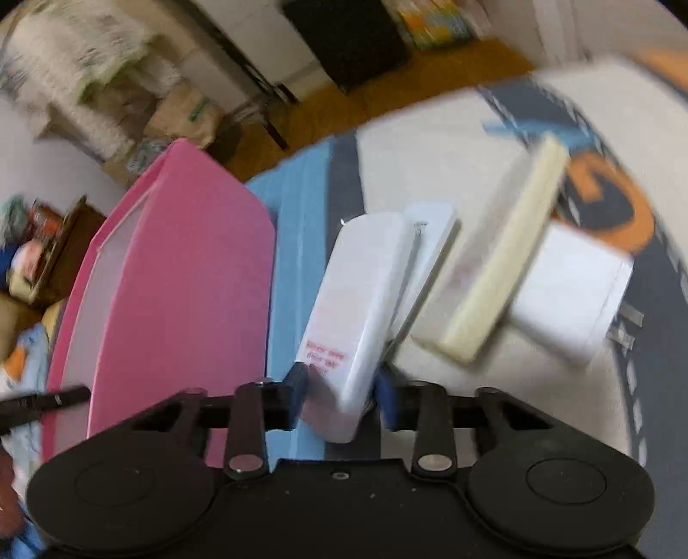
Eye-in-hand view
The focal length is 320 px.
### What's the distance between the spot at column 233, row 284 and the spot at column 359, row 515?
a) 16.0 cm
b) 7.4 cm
a)

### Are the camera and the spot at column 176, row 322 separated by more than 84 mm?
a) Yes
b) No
a)

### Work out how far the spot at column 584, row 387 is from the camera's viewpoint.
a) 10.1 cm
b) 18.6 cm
a)

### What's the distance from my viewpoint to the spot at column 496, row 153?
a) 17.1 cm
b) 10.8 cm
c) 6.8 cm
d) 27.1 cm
a)

